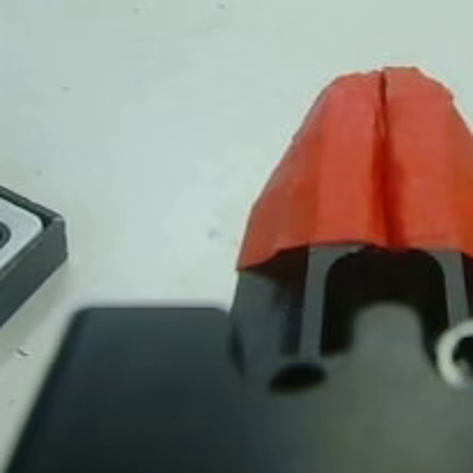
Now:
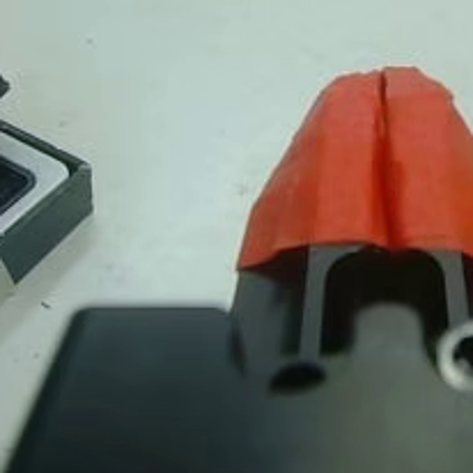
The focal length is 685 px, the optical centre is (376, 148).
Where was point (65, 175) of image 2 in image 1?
[39, 228]
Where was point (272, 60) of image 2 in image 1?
[243, 104]
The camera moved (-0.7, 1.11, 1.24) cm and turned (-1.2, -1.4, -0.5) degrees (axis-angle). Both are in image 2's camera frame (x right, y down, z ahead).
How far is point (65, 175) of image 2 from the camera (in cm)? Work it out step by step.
In image 1: (39, 228)
Lens distortion: small
With the camera's turn undone = (39, 228) rotated by (1.2, 1.4, 0.5) degrees = (60, 210)
Shift in y = 210 - 175 = 35 px
Pixels from centre = 210 - 148 = 62 px
Depth = (focal length * move down - pixels from centre * move ahead) / shift = (685 * 1.11 - 62 * 1.24) / 35 = (760.35 - 76.88) / 35 = 683.47 / 35 = 19.5 cm
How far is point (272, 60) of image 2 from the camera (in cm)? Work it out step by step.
In image 1: (243, 104)
Lens distortion: small
With the camera's turn undone = (243, 104) rotated by (1.2, 1.4, 0.5) degrees = (261, 89)
Shift in y = 89 - 60 = 29 px
Pixels from centre = 89 - 148 = -59 px
Depth = (focal length * move down - pixels from centre * move ahead) / shift = (685 * 1.11 - (-59) * 1.24) / 29 = (760.35 - (-73.16)) / 29 = 833.51 / 29 = 28.7 cm
